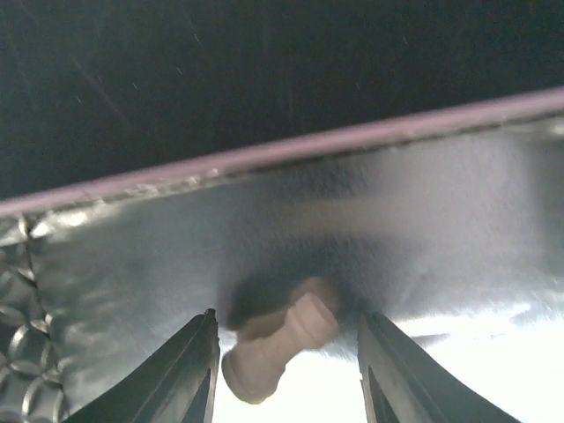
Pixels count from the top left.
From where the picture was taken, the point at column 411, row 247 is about 0.093 m away.
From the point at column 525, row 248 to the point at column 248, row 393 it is 0.083 m.
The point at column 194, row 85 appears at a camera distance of 0.099 m.
